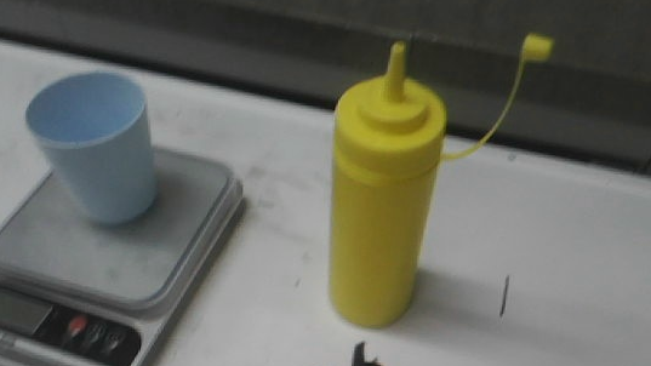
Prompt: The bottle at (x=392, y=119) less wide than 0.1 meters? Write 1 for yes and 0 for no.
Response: 1

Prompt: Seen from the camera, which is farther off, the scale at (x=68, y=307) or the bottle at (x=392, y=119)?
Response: scale

